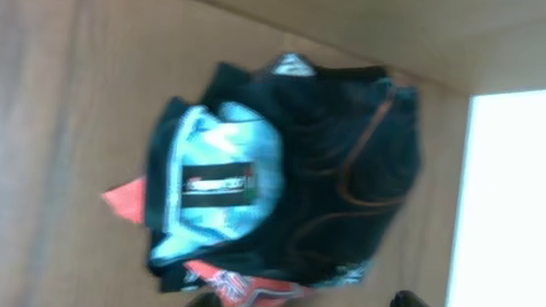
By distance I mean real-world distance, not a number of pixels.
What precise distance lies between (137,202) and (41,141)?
9.0 cm

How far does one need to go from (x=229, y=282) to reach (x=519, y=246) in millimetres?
407

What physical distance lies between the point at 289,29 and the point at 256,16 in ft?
0.137

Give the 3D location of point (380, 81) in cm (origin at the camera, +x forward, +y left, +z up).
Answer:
(33.4, -9.0, 6.0)

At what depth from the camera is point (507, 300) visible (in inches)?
20.72

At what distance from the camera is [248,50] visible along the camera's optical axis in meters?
0.434

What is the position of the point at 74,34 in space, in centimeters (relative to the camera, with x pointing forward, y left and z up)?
(35.7, 16.6, 10.0)

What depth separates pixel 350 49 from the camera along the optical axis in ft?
1.582

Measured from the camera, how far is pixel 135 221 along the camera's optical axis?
14.82 inches

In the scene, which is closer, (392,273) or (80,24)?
(80,24)

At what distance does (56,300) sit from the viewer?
0.352 meters

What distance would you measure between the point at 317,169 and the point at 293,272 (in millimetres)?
94

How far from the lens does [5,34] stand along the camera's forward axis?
0.334 m

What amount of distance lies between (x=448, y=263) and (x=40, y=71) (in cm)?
57.8

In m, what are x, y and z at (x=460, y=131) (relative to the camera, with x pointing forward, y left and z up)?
(0.610, -0.293, 0.034)

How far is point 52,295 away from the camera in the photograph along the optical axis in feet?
1.150

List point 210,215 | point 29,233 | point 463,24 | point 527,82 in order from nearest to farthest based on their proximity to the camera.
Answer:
point 210,215, point 29,233, point 463,24, point 527,82

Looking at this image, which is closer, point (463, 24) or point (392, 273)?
point (463, 24)

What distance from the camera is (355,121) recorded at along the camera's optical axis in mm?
321

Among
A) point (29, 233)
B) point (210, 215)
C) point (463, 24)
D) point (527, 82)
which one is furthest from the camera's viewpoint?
point (527, 82)

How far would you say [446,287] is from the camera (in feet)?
1.983

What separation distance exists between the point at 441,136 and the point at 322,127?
0.347 meters
